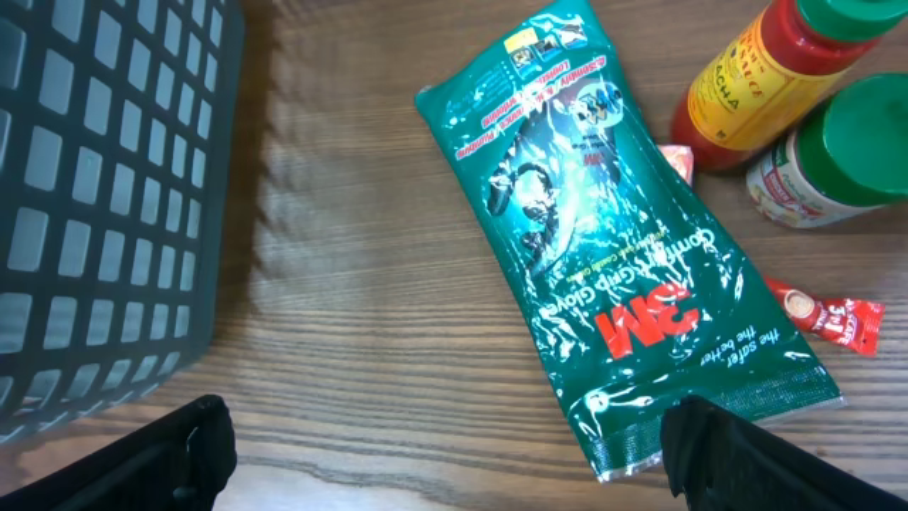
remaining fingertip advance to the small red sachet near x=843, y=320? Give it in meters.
0.168m.

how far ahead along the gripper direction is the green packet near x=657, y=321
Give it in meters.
0.157m.

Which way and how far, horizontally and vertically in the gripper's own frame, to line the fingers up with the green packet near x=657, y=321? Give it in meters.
0.120m to the right, 0.082m down.

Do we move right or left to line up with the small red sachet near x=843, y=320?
Right.

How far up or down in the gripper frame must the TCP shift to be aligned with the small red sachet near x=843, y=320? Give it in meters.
0.088m down.

